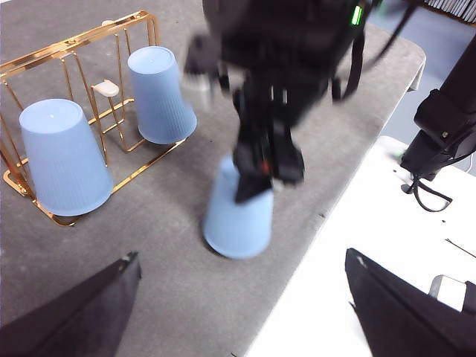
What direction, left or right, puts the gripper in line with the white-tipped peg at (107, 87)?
left

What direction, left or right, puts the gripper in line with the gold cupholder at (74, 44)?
left

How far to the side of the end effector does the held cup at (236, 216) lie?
left by 0.8 centimetres

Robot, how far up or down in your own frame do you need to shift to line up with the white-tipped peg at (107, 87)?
up by 3.5 centimetres

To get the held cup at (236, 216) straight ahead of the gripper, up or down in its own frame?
down

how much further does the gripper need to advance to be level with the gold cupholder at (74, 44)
28.6 centimetres

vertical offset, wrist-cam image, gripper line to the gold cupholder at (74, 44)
up by 7.8 centimetres

